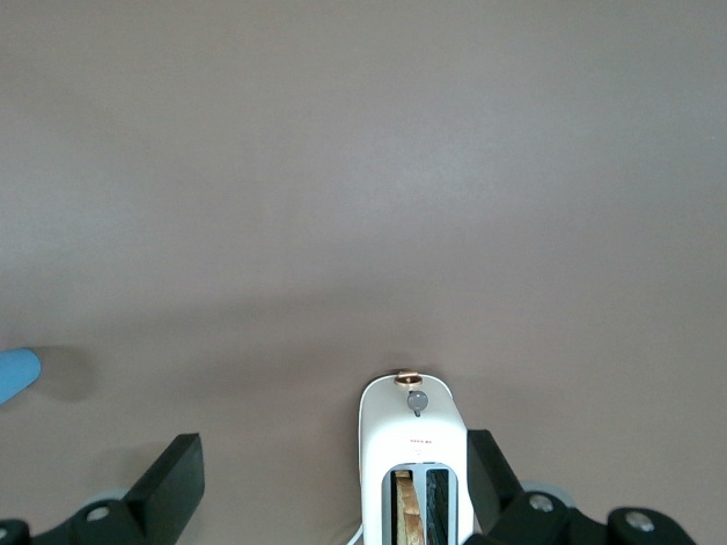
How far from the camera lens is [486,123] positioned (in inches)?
24.41

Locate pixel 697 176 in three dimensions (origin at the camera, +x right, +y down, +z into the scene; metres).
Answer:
(0.471, -0.136, 0.625)

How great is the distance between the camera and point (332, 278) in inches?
25.46

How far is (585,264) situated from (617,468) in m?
0.32

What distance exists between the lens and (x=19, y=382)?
0.61 meters

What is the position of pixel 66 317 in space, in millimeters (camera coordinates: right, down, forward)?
(-438, 67, 656)

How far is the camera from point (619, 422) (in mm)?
669

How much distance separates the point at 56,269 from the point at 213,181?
0.876 feet

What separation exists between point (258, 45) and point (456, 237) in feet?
1.25

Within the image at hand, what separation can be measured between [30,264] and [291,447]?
46.7 cm

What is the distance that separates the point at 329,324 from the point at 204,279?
0.19 meters

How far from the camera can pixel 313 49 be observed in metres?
0.61

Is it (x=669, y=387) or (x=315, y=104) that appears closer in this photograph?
(x=315, y=104)

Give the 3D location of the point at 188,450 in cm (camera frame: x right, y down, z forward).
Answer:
(-5.6, 5.7, 14.1)

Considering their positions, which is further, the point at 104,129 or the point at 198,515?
the point at 198,515

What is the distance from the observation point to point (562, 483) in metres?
0.68

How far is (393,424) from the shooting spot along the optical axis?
20.31 inches

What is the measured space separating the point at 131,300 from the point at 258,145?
11.54 inches

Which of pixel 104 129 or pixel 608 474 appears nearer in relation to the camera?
pixel 104 129

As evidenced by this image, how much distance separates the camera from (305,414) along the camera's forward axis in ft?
2.20

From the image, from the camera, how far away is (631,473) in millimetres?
678
